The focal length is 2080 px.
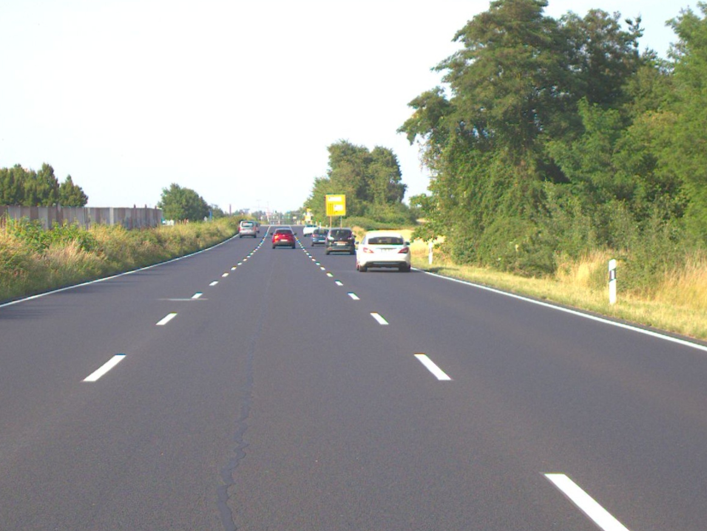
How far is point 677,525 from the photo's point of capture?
1081 cm

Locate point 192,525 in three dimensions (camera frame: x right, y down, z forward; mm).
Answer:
(-822, 1317, 10612)

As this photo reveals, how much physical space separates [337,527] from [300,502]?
967 millimetres

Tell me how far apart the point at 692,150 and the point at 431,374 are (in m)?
51.5

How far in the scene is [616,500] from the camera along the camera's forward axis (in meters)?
11.5

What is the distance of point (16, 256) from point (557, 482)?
36.6 meters

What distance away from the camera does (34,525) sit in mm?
10574

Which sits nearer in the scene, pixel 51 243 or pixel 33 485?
pixel 33 485

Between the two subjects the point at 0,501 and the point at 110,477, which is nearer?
the point at 0,501

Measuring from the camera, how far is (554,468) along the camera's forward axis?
13.2 meters

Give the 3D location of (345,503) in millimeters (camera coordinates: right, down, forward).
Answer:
(-45, 1297, 11445)

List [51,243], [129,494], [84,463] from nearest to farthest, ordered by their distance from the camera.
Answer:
[129,494], [84,463], [51,243]

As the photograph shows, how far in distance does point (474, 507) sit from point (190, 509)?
5.12 feet

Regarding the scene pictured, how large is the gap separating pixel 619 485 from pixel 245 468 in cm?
233

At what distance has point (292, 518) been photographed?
10762 millimetres

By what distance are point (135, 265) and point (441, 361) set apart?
5193cm

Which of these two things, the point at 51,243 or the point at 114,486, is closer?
the point at 114,486

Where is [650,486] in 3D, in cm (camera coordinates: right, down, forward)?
(175, 129, 1231)

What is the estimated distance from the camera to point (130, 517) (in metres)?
10.7

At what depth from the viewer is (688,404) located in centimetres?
1811

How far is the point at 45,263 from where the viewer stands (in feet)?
163

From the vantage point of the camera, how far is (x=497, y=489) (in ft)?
40.0

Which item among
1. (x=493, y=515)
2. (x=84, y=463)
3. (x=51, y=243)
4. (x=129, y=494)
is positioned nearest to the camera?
(x=493, y=515)
